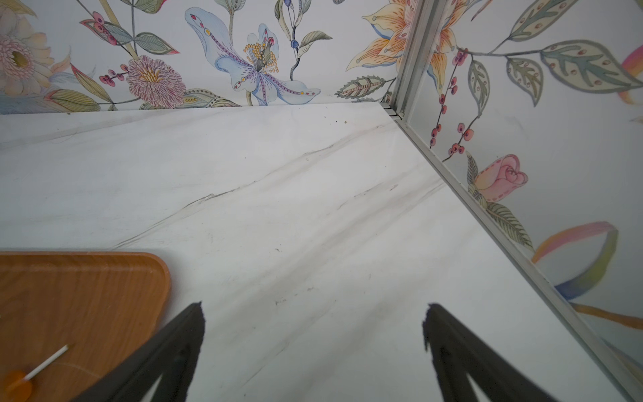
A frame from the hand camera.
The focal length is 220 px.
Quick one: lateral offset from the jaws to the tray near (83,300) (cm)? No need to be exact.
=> Left by 17 centimeters.
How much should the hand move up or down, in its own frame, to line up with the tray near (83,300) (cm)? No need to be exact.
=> Down by 6 centimeters.
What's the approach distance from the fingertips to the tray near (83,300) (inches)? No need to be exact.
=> 2 inches.
